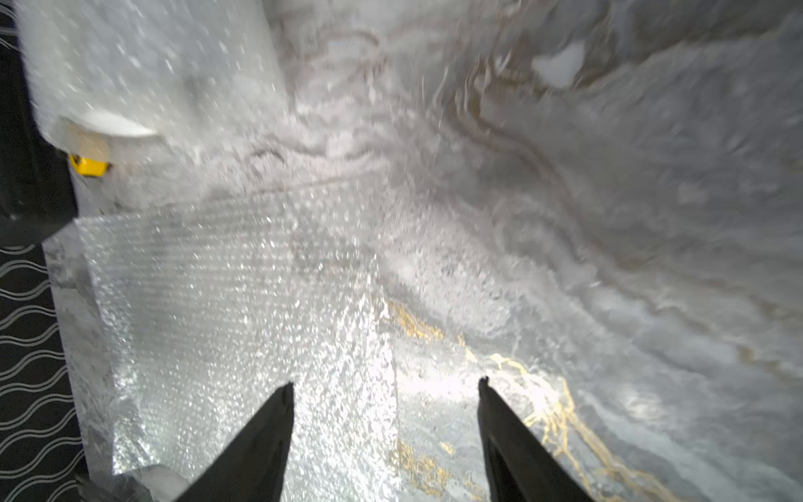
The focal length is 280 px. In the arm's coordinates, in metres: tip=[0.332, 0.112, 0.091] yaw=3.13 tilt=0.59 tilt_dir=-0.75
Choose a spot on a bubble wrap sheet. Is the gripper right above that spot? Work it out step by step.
Bubble wrap sheet: at (241, 304)
Where the gripper would land: (453, 326)
Gap right in the picture ≈ -0.197 m
Gap up in the picture ≈ -0.011 m (as if seen from straight overhead; perspective puts the point's pixel above the landing spot)
Picture right, in the arm's axes = (cos(yaw), sin(yaw)) = (cos(3.13), sin(3.13)) = (-1.000, 0.012)
Picture up, in the arm's axes = (-sin(yaw), cos(yaw)) = (-0.012, -1.000)
Move = gap right × picture right + gap up × picture up = -0.197 × (-1.000, 0.012) + (-0.011) × (-0.012, -1.000) = (0.197, 0.009) m
Target = tip + move = (0.332, 0.112) + (0.197, 0.009) = (0.529, 0.121) m
Distance to move = √(0.197² + 0.009²) = 0.197 m
Lined up (within 0.02 m)? 0.197 ≥ 0.02, so no
